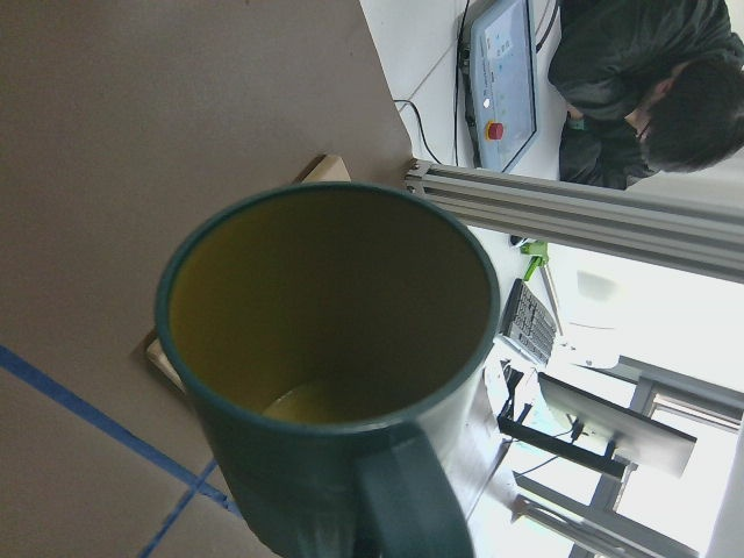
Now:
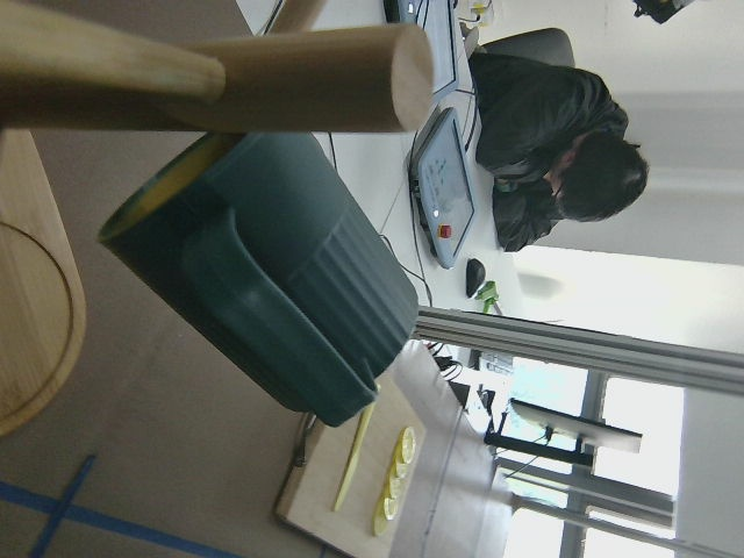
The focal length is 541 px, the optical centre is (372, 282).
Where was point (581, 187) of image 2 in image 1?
[674, 124]
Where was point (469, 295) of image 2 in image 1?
[512, 243]
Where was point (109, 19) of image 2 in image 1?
out of view
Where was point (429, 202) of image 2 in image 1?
[480, 85]
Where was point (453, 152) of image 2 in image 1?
[521, 37]
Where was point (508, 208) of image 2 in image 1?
[578, 152]
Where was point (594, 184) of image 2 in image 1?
[692, 119]
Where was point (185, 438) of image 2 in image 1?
out of view
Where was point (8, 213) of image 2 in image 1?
out of view
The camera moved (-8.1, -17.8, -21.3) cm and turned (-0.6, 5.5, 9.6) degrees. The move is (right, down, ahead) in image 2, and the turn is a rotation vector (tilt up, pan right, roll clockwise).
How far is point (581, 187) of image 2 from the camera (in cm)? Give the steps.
In image 1: (674, 124)
Lens distortion: small
Corrected for the turn = (674, 124) rotated by (0.6, -5.5, -9.6) degrees = (581, 83)
Parallax in y = 83 - 187 = -104 px
Pixels from centre = 83 - 282 = -199 px
Depth = (focal length * move down - pixels from centre * move ahead) / parallax = (541 * (-17.8) - (-199) * (-21.3)) / (-104) = (-9629.8 - 4238.7) / (-104) = -13868.5 / (-104) = 133.4 cm
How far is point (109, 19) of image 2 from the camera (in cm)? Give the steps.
In image 1: out of view, so can't triangulate
Depth by eye: about 36.4 cm
